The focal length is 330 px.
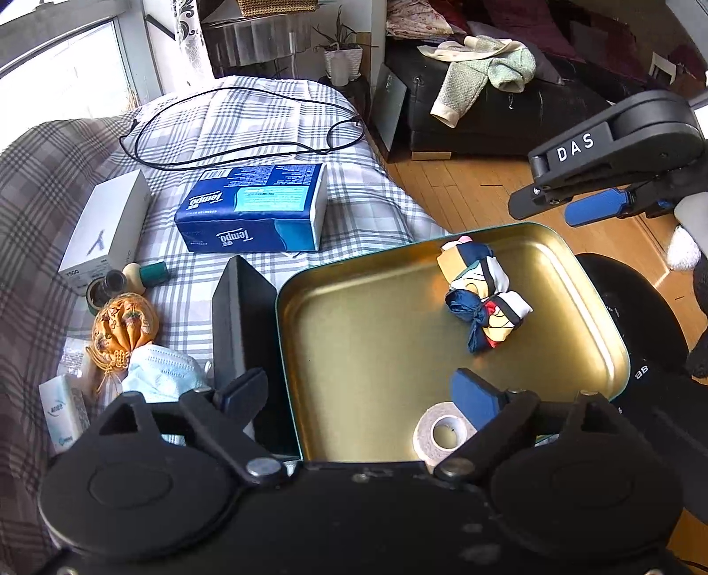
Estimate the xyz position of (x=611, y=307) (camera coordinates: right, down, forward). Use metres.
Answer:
(0.381, 0.024, 0.408)

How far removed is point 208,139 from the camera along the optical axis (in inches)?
19.88

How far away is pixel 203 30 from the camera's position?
624 mm

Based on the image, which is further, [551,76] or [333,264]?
[551,76]

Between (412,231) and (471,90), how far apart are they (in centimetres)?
77.8

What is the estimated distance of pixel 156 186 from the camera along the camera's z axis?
0.447 m

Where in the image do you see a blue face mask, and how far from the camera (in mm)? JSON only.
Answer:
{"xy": [162, 372], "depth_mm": 229}

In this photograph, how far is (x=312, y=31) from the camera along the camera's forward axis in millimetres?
900

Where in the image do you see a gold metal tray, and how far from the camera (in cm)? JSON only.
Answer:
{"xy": [367, 336], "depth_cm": 30.0}

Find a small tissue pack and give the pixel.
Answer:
(62,412)

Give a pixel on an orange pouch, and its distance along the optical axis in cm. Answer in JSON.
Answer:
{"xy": [124, 325], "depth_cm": 26.0}

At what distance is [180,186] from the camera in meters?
0.436

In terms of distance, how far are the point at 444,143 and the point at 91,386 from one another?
1.192 meters

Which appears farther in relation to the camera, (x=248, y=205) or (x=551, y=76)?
(x=551, y=76)

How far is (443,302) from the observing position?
31.9cm

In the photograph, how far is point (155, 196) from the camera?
0.434 m

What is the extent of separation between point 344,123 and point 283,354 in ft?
1.487

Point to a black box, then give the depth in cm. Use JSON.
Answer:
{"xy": [237, 305], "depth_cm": 24.4}

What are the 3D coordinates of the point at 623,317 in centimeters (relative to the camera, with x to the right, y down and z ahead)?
(42.5, 4.1, 42.1)

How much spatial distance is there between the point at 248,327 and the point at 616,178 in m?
0.253

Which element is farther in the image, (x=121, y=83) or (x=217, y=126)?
(x=121, y=83)

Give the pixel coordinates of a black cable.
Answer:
[251,151]

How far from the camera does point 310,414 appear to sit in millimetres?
254
